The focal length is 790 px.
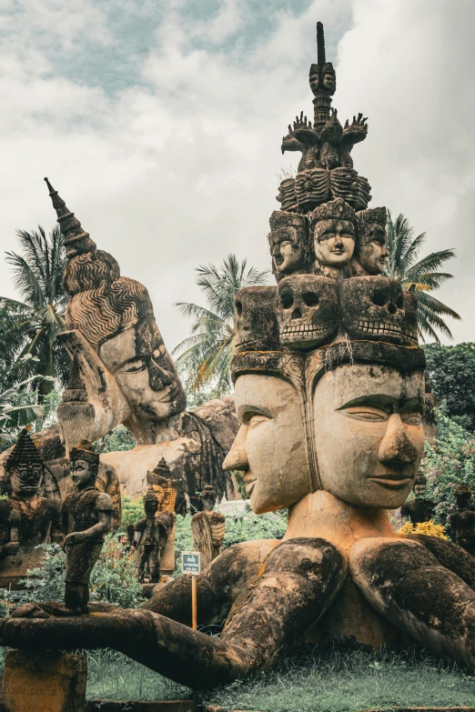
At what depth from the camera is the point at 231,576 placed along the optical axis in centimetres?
688

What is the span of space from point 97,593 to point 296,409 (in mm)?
4123

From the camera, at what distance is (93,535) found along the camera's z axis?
205 inches

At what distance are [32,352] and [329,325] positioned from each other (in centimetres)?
2537

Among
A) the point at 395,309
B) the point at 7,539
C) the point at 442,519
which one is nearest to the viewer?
the point at 395,309

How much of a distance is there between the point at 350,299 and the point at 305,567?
231cm

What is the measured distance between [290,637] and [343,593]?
0.80 meters

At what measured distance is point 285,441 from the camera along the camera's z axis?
687 centimetres

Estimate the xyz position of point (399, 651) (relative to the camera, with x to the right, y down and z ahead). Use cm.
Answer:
(125, 229, 610)

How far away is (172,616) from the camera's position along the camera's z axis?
6797 mm

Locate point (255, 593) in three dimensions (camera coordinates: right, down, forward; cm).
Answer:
(13, 177, 586)

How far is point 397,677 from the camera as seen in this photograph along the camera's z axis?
5340mm

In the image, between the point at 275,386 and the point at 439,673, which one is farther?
the point at 275,386

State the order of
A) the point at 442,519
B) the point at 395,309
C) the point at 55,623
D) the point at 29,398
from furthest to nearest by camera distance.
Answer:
the point at 29,398, the point at 442,519, the point at 395,309, the point at 55,623

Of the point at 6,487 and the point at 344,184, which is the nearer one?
the point at 344,184

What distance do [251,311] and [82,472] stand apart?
91.4 inches

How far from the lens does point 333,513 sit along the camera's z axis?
6758mm

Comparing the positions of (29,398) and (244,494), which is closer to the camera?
(244,494)

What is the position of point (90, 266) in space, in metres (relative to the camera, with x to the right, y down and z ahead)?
(-3.21, -1.95, 17.17)

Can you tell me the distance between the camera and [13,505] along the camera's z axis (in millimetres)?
10945

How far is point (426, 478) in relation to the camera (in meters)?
12.9

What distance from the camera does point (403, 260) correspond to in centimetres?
2970

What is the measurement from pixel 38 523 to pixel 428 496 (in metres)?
6.60
